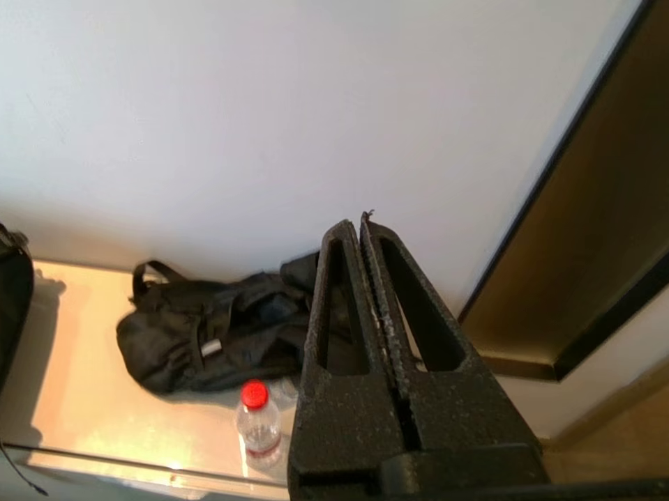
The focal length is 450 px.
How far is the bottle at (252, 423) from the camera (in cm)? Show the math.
Real size ≈ 5.9 cm
Opposite edges: (236, 424), (280, 422)
Size in pixels = √((280 − 236)² + (424 − 422)²) = 44 px
Depth = focal length × real size ÷ size in pixels = 450 × 5.9 ÷ 44 = 60.3 cm
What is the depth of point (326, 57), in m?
0.57
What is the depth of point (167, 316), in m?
0.80
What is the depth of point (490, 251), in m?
0.81
